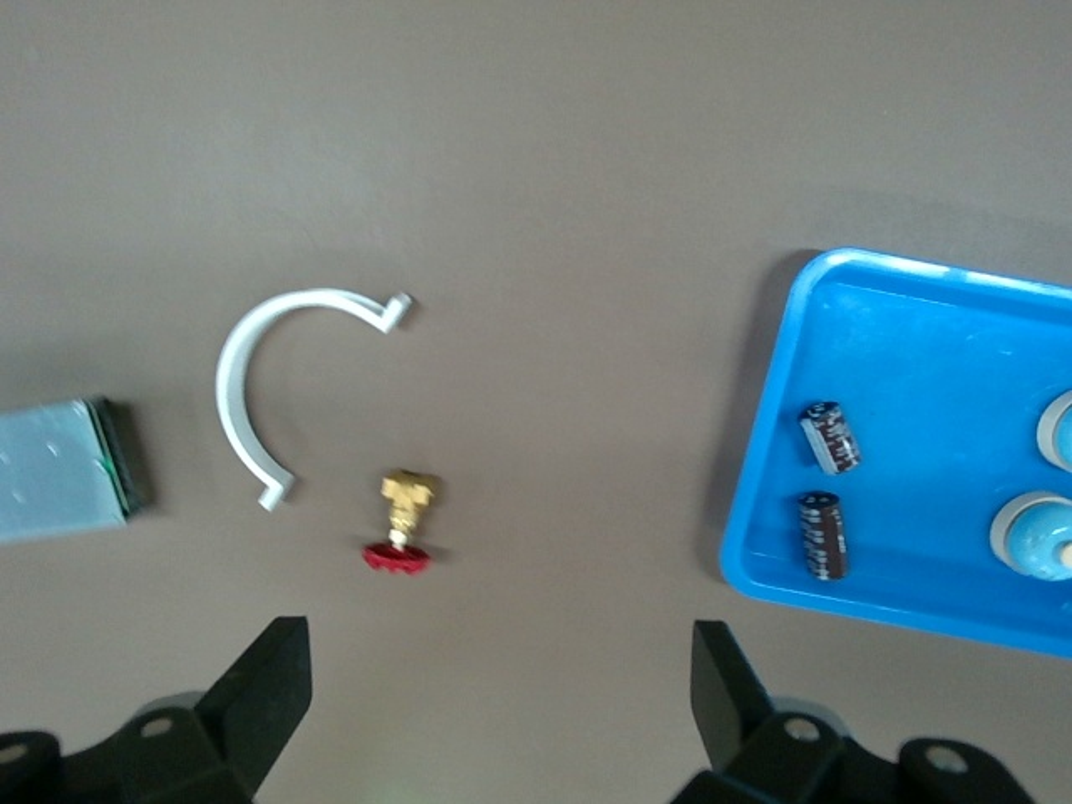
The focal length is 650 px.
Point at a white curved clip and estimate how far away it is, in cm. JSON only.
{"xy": [247, 334], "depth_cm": 47.6}
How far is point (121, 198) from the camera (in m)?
0.48
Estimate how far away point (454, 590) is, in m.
0.54
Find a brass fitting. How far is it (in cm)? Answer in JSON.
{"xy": [411, 493], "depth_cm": 49.2}
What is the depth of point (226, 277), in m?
0.49
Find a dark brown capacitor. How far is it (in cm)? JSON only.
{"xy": [821, 506], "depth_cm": 47.3}
